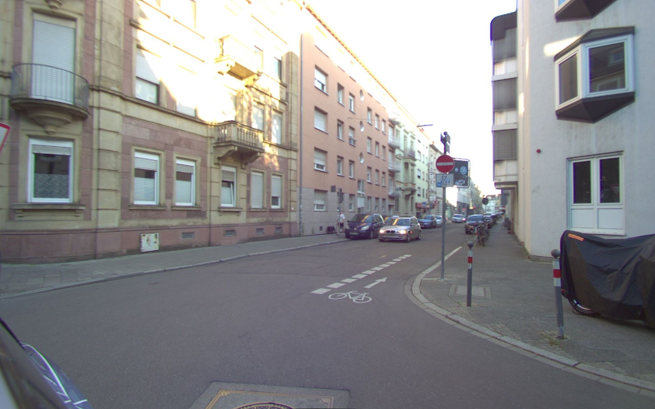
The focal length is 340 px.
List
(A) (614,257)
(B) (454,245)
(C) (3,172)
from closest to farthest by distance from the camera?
(A) (614,257)
(C) (3,172)
(B) (454,245)

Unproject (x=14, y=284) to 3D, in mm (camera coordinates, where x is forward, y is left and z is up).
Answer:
(7245, 6548, -1672)

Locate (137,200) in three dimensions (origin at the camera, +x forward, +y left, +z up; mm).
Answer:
(12011, 6526, 102)

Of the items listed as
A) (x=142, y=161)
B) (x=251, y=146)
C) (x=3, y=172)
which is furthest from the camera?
(x=251, y=146)

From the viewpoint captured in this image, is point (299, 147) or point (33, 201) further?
point (299, 147)

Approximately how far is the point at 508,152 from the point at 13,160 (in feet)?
70.5

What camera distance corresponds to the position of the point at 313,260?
37.5 ft

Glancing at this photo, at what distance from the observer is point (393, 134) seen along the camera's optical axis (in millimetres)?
39383

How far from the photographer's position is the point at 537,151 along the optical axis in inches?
418

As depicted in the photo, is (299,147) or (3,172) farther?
(299,147)

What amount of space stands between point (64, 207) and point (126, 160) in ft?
7.89

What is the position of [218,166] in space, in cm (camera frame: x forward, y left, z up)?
(1487, 455, 156)

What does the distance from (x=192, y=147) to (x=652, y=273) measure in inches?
542

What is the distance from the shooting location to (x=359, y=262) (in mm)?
11328

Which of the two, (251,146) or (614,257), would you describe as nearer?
(614,257)

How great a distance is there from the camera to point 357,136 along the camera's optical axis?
96.1ft

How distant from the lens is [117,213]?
11.0 meters

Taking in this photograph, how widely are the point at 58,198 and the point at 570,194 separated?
14.9 metres

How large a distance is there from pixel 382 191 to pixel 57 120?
29.1 meters

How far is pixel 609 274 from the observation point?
15.3 feet

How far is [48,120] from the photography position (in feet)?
30.8

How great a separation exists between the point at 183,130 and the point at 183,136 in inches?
9.7

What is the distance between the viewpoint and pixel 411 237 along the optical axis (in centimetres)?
1930
